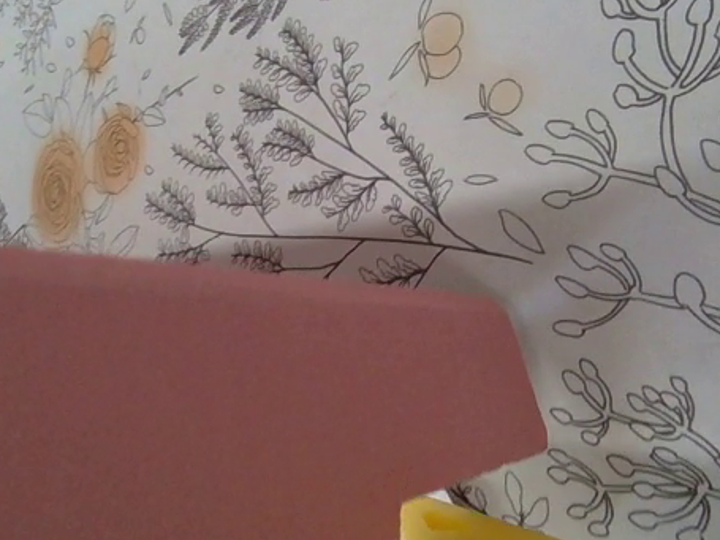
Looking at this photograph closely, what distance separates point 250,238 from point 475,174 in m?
0.06

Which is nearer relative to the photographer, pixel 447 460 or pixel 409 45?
pixel 447 460

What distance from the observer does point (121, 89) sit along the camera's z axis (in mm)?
198

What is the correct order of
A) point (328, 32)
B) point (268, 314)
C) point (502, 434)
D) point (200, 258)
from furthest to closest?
point (200, 258)
point (328, 32)
point (502, 434)
point (268, 314)

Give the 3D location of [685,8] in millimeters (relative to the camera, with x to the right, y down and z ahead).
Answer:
(51, -41, 102)

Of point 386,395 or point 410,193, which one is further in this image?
point 410,193

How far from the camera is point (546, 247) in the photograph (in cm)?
11.5

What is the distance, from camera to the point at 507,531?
0.08 meters

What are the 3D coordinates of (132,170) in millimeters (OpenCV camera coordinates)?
(-73, -32, 194)

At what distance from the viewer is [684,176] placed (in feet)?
0.34

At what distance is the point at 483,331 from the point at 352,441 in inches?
1.57

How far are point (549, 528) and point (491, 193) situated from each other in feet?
0.21

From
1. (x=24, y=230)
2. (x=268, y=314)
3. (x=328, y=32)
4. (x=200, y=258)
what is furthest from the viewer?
(x=24, y=230)

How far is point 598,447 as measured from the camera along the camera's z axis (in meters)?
0.11

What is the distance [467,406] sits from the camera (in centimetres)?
9.2

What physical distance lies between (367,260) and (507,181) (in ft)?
0.12

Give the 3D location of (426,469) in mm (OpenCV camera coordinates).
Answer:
(9, 26, 81)

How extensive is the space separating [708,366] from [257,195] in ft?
0.35

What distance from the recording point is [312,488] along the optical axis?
6.4 centimetres

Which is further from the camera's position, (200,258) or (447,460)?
(200,258)

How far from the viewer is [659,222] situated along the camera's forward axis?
104 millimetres

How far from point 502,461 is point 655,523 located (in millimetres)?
30

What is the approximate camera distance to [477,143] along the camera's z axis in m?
0.12
